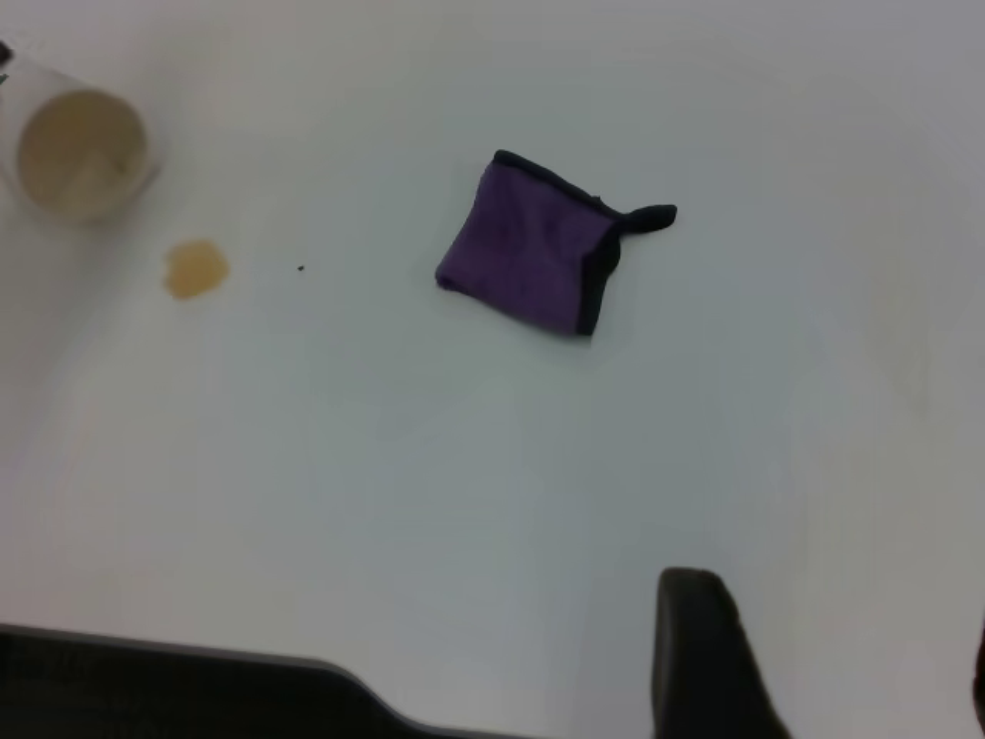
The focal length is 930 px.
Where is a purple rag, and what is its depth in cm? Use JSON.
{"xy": [534, 250], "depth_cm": 59.8}
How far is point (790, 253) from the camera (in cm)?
60.9
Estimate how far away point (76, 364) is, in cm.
55.9
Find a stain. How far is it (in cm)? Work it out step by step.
Location: (196, 262)
Endpoints: (165, 282), (220, 254)
Size in pixels = sqrt((220 - 165)^2 + (282 - 254)^2) = 62 px
True size: about 3.8 cm
Depth = focal length * true size / size in pixels = 930 * 3.8 / 62 = 57.0 cm
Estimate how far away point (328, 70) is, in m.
0.69
